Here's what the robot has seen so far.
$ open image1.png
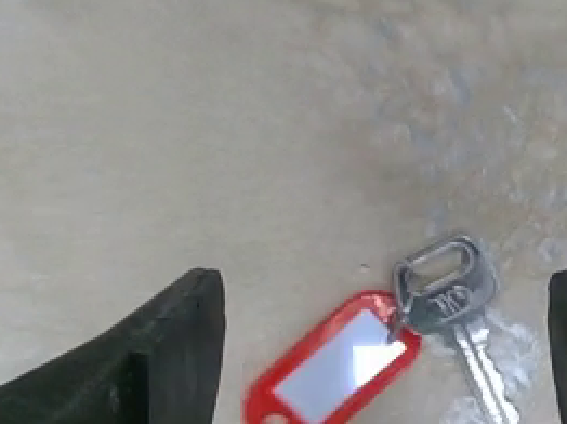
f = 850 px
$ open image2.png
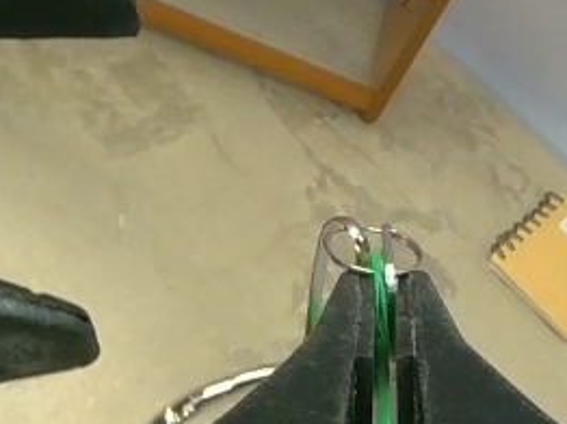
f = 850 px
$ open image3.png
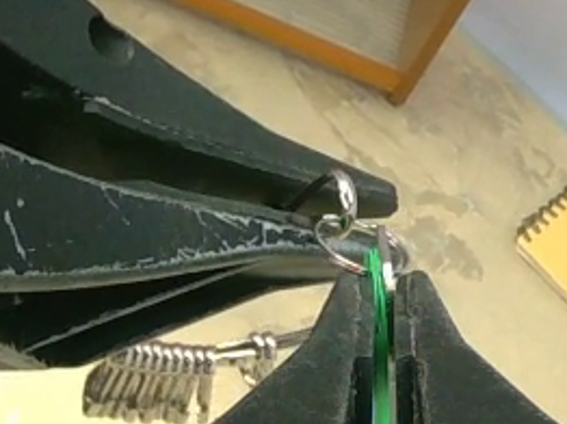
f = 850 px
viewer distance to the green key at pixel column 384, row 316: 12.0 centimetres
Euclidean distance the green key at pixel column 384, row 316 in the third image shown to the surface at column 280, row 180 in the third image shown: 5.6 centimetres
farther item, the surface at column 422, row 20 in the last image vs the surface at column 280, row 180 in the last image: the surface at column 422, row 20 in the last image
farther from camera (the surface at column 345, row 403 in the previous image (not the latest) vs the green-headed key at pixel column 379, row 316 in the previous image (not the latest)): the green-headed key at pixel column 379, row 316 in the previous image (not the latest)
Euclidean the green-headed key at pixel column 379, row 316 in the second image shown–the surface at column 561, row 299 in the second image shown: 51.7 centimetres
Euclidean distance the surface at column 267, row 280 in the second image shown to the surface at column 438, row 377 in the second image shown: 45.3 centimetres
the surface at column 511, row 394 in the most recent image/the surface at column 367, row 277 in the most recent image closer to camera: the surface at column 511, row 394 in the most recent image
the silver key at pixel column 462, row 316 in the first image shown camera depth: 20.1 centimetres
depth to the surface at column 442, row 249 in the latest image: 58.8 centimetres
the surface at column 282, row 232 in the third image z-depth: 16.5 centimetres
